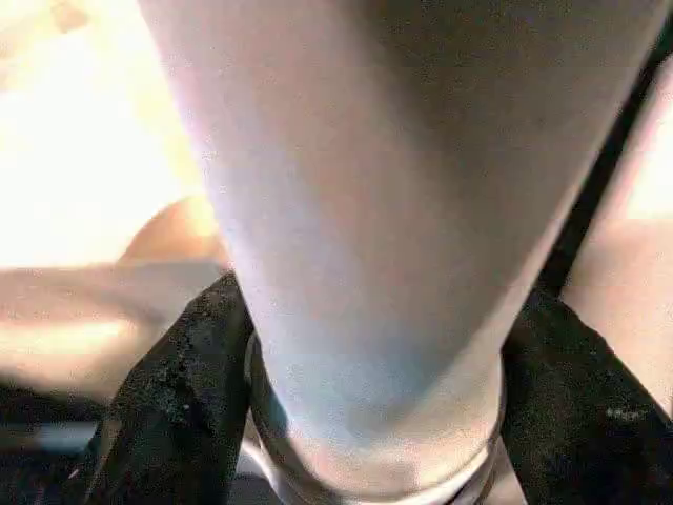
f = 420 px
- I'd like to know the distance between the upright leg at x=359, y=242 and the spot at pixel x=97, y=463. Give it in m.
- That's roughly 0.045 m.
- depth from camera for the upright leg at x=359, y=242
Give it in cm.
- That's 4.6 cm.
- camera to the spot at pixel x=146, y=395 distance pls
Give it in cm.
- That's 6.2 cm.
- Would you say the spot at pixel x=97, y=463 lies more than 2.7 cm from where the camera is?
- Yes
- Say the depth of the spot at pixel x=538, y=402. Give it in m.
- Somewhere near 0.071 m.
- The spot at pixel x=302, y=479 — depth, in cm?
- Roughly 8.2 cm.
